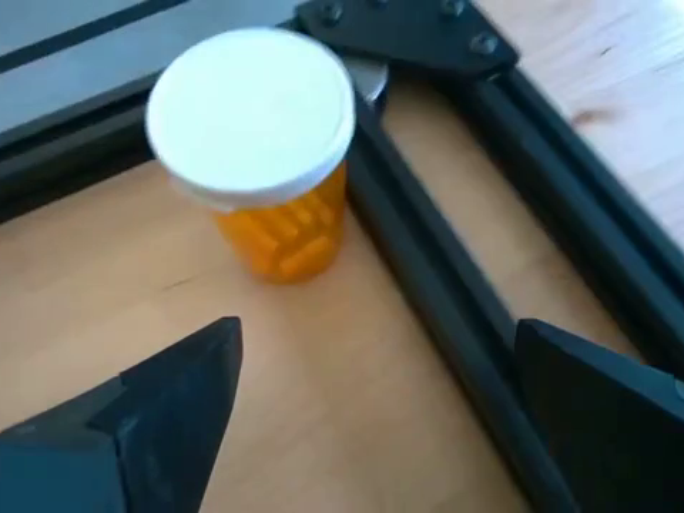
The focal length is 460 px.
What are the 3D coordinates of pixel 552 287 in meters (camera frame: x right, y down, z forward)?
(0.069, 0.010, 0.150)

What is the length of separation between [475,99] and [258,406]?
127 mm

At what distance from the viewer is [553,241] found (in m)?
0.156

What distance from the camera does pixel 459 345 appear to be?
4.96 inches

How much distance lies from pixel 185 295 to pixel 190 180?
70 mm

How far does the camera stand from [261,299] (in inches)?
5.97

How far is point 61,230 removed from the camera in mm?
164

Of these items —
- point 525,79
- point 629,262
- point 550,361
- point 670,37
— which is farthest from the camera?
point 670,37

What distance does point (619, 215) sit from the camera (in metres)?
0.139

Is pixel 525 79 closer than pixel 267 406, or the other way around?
pixel 267 406

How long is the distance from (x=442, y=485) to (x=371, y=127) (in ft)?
0.366

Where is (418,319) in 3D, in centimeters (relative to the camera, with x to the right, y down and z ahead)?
(2.4, 2.0, 14.8)

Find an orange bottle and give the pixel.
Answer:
(261, 150)

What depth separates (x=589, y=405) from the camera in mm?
84

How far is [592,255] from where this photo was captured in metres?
0.142

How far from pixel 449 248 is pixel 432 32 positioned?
84mm

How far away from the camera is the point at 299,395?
5.49 inches

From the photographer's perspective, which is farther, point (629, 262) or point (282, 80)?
point (629, 262)
